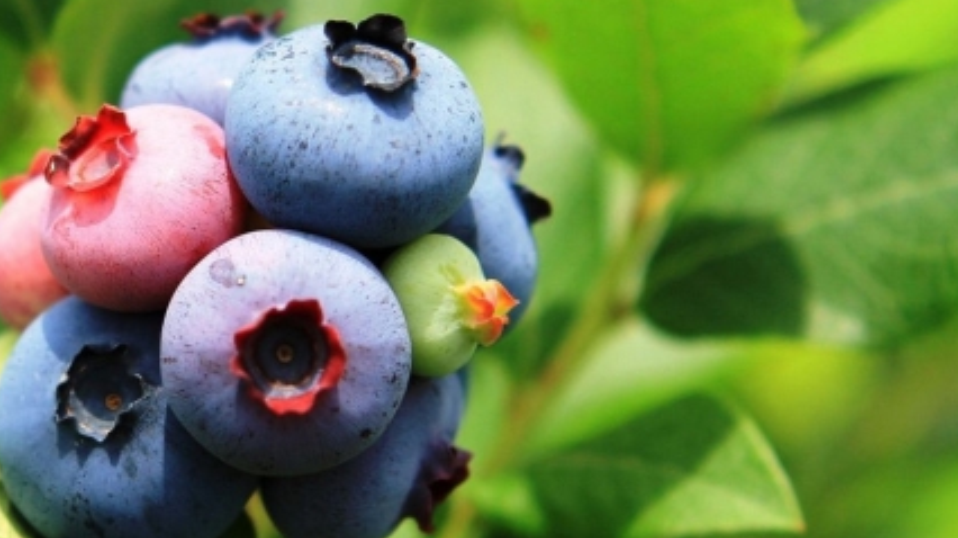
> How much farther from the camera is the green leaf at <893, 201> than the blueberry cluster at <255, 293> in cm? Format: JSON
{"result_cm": 3.6}
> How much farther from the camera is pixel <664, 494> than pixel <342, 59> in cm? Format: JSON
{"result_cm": 2.3}
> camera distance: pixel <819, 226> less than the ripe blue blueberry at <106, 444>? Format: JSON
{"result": false}
